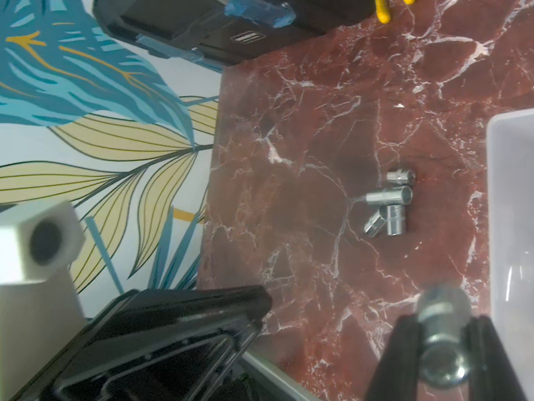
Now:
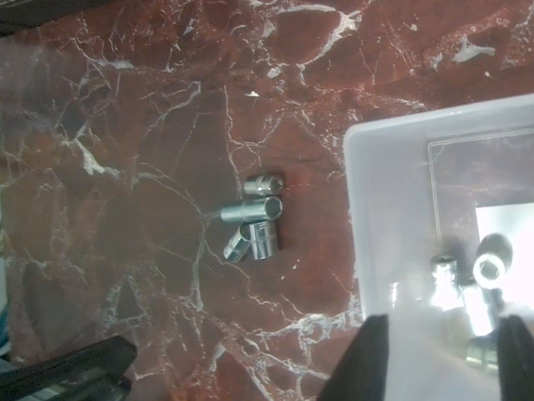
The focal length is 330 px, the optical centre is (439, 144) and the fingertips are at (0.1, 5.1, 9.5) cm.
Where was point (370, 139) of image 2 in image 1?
[508, 127]
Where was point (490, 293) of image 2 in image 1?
out of view
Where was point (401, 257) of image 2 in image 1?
[514, 246]
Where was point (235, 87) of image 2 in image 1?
[386, 100]
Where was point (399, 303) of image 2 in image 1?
[510, 286]
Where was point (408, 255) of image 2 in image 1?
[520, 245]
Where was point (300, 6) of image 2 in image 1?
[444, 38]
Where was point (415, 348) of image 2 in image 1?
[519, 330]
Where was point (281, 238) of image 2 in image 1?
[409, 222]
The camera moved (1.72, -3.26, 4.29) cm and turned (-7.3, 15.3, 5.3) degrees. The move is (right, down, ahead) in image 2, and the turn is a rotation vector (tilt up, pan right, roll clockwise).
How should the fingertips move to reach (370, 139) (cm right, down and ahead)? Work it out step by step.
Match in image 1: (508, 127)
Lens distortion: small
Corrected for the turn = (508, 127) rotated by (7.3, -15.3, -5.3) degrees = (415, 83)
Parallax in y = 83 - 139 = -56 px
Pixels from centre = 83 - 144 = -61 px
Depth = (focal length * move down - pixels from centre * move ahead) / parallax = (330 * (-3.26) - (-61) * 4.29) / (-56) = (-1075.8 - (-261.69)) / (-56) = -814.11 / (-56) = 14.5 cm
Right of the camera = (x - centre x) * depth / focal length = (370 - 439) * 14.5 / 330 = -3.0 cm
Down from the camera = (y - centre y) * depth / focal length = (139 - 144) * 14.5 / 330 = -0.2 cm
From the fingertips = (right, down, depth) - fingertips = (-3.0, -0.2, 14.5) - (0.1, 5.1, 9.5) = (-3.1, -5.3, 5.0) cm
Between the fingers? no
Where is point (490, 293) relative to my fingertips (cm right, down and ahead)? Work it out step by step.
Match in image 1: out of view, so can't triangulate
Depth by eye ≈ 19.2 cm
Right of the camera ≈ 3.0 cm
Down from the camera ≈ 8.1 cm
From the fingertips = (right, down, depth) - fingertips = (3.0, 8.1, 19.2) - (0.1, 5.1, 9.5) = (2.9, 3.0, 9.7) cm
Between the fingers? no
